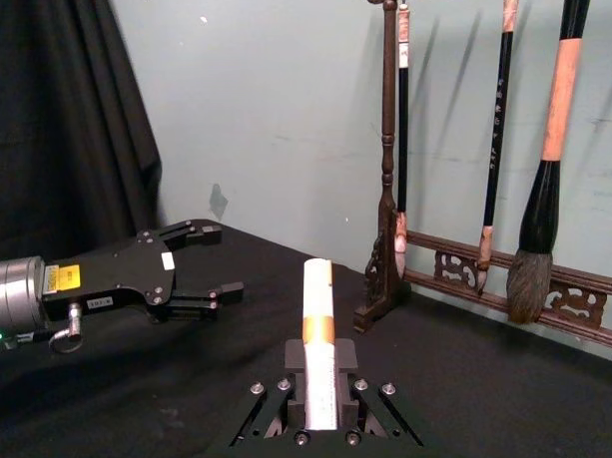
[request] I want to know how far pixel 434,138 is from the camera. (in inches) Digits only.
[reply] 16.6
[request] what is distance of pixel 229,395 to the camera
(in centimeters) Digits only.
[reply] 35.9
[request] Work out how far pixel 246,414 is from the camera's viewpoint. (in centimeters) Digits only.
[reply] 12.1
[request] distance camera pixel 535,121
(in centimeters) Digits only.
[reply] 34.8
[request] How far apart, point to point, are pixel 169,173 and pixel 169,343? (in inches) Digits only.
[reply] 21.2
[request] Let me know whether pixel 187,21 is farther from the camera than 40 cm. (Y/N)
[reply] Y
